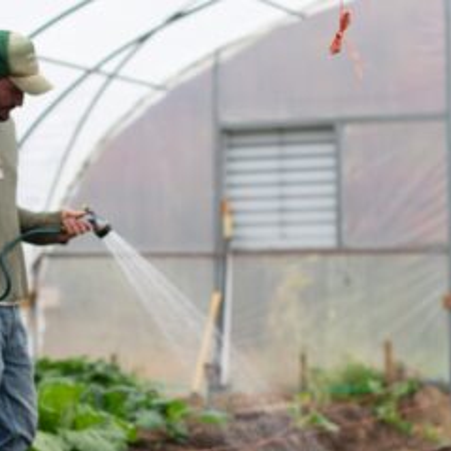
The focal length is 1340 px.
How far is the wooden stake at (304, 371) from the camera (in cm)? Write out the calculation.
Edges: (303, 350), (303, 392)
Actual span ≈ 31.6 cm
Apparent span = 392 - 350 = 42 px
Depth = focal length × actual span / apparent span = 1340 × 31.6 / 42 = 1008.2 cm
